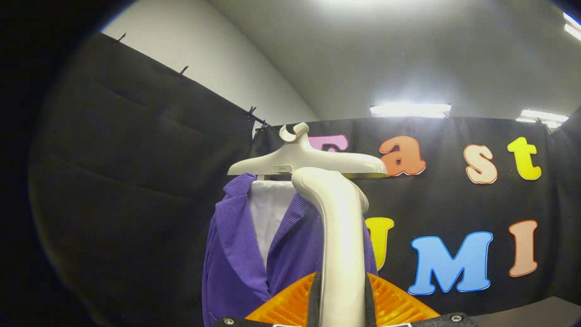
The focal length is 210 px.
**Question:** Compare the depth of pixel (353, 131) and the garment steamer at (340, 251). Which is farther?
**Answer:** Pixel (353, 131).

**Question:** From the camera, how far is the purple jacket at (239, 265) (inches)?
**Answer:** Around 12.6 in.

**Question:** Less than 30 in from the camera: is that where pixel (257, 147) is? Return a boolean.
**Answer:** False

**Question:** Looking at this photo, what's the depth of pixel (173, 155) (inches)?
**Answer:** Around 35.1 in.

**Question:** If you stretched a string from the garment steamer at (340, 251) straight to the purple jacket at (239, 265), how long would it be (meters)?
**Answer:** Around 0.280 m.

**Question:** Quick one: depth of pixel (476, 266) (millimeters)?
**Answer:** Around 466 mm.

